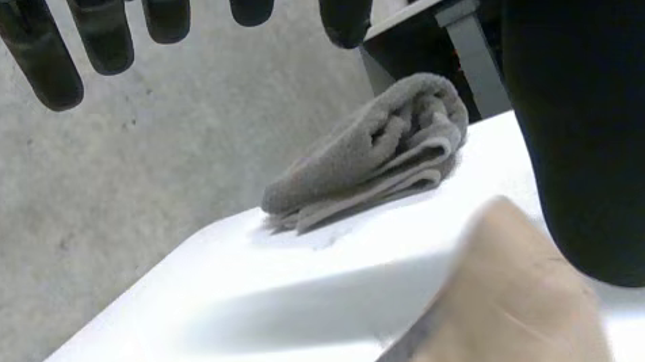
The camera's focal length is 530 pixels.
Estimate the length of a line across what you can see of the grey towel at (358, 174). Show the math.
True size ≈ 23.6 cm
Opposite edges: (284, 227), (461, 102)
Apparent size = √((461 − 284)² + (227 − 102)²) = 217 px
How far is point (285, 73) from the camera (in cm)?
126.4
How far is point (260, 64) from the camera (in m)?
1.198
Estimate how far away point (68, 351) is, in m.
0.640
